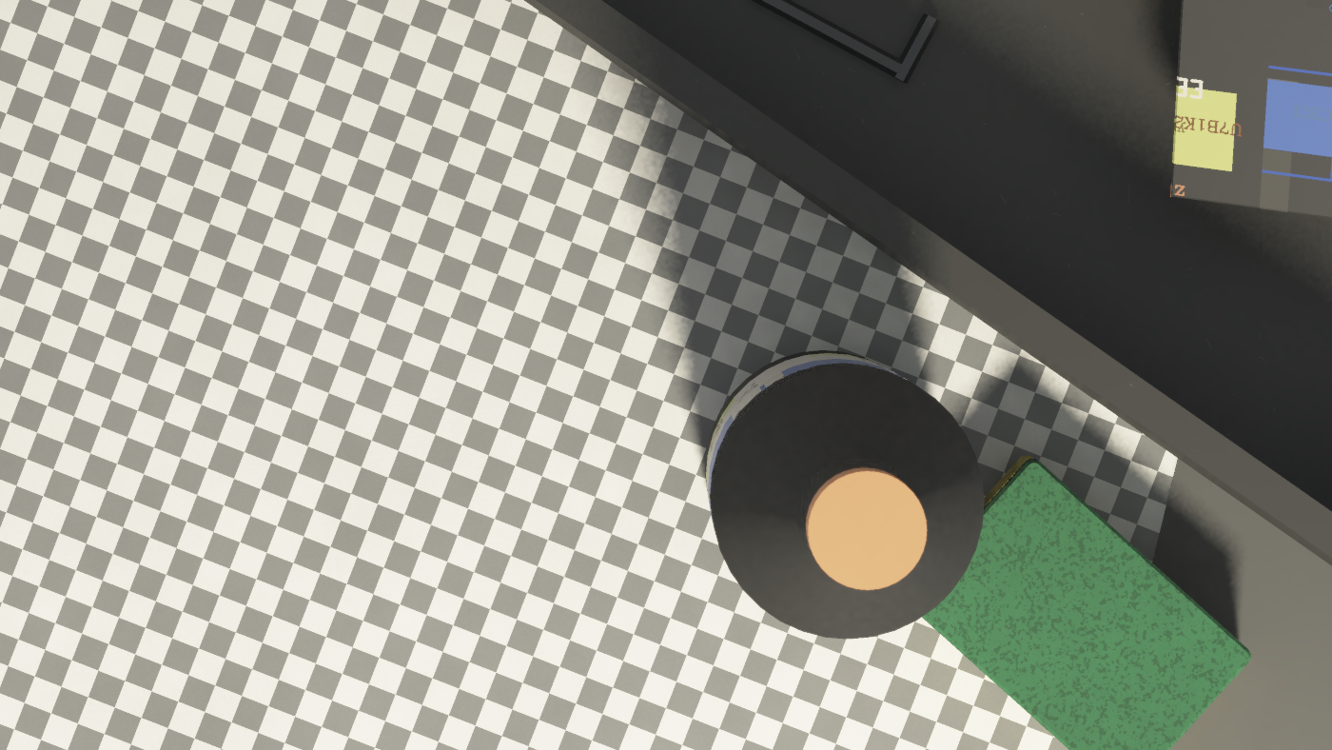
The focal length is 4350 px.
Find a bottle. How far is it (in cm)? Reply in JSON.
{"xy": [842, 495], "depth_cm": 109.7}
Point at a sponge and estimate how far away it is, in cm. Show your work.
Position in the image: (1083, 622)
Edge pixels: (1010, 697), (1140, 553)
Apparent size = √((1140 − 1010)² + (697 − 553)²) = 194 px
Actual size ≈ 6.1 cm
Depth = focal length × actual size ÷ apparent size = 4350 × 6.1 ÷ 194 = 136.8 cm
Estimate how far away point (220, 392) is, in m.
1.397
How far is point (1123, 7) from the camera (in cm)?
139.0
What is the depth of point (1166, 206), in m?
1.392
